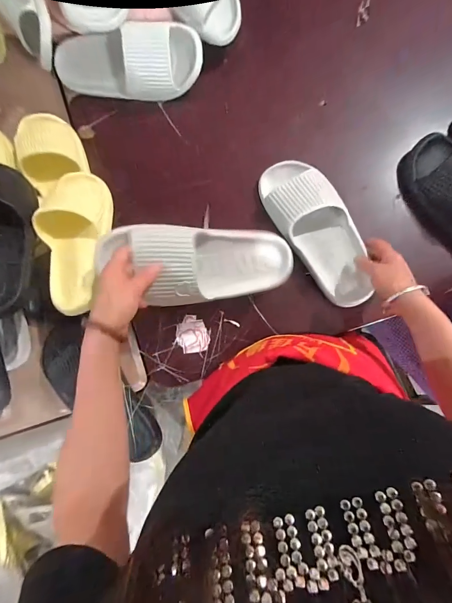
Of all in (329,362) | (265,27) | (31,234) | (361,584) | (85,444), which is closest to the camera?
(361,584)

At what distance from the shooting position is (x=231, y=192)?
575 mm

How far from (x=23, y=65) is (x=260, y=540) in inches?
30.64

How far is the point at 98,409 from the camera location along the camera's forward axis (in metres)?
0.341

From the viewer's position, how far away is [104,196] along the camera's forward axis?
0.513m

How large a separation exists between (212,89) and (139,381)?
0.537 metres

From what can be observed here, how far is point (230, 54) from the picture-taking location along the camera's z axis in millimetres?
544

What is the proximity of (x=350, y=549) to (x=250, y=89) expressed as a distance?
64.8 centimetres

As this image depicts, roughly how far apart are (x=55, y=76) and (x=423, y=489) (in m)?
0.778

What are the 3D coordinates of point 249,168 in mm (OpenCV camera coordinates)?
(44, -251, 580)

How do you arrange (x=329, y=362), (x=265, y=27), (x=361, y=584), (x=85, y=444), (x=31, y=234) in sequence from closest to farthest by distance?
(x=361, y=584), (x=85, y=444), (x=329, y=362), (x=31, y=234), (x=265, y=27)

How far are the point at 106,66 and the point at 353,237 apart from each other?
524 millimetres

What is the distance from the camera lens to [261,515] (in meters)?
0.164

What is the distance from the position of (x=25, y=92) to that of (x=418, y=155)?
72.3cm

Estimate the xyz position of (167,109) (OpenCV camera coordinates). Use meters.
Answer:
(-0.108, -0.355, 0.570)

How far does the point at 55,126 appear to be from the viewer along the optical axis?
55.1cm

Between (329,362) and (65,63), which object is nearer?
(329,362)

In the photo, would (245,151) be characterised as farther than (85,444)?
Yes

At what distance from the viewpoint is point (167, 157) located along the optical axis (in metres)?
0.578

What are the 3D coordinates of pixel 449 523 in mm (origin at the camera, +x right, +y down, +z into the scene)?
(106, 105, 146)

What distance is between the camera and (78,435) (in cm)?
31.7

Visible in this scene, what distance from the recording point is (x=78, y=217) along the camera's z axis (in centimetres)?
46.5

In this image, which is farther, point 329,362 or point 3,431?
point 3,431
